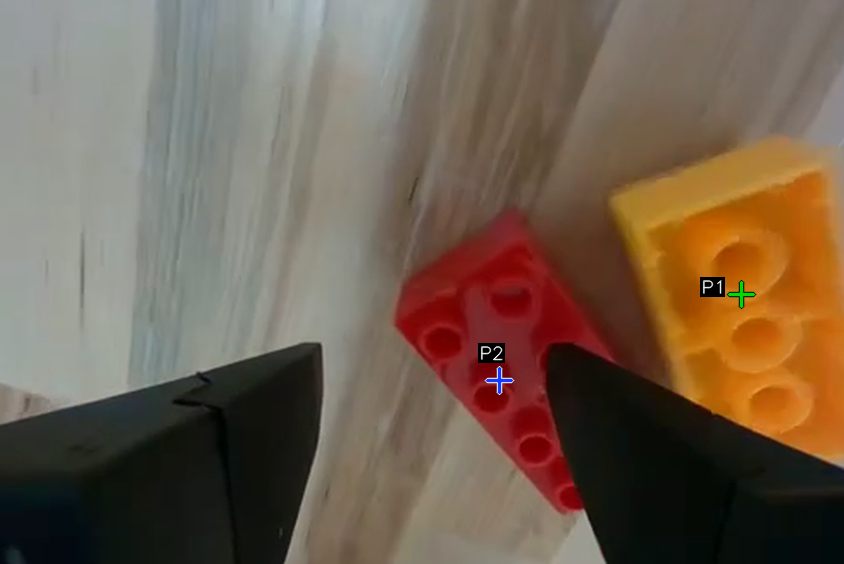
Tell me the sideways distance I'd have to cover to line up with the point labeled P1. Right by 0.051 m
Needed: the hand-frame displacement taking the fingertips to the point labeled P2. Right by 0.013 m; down by 0.003 m; forward by 0.001 m
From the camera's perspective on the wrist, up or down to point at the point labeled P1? Up
